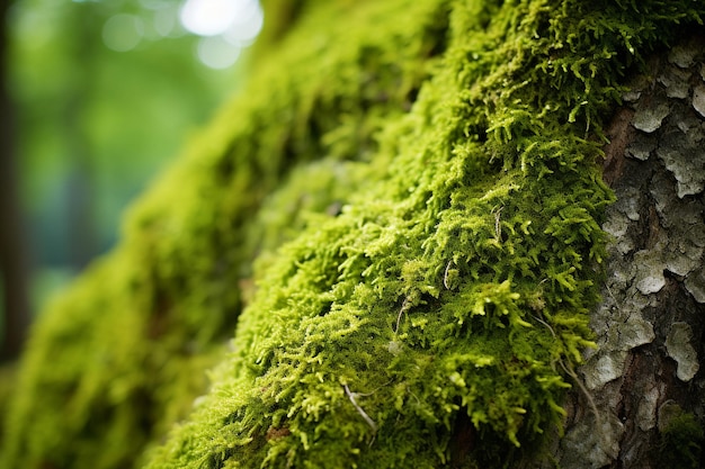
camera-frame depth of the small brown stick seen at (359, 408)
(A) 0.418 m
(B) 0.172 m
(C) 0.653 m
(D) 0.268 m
D
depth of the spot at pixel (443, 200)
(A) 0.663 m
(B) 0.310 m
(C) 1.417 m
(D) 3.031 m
B
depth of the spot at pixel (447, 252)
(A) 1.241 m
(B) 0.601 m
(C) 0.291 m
C
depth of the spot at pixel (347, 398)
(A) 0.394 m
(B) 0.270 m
B
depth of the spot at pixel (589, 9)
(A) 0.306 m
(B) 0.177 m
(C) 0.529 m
A
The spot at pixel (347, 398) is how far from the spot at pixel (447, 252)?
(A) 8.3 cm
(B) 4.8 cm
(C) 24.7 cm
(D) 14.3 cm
A
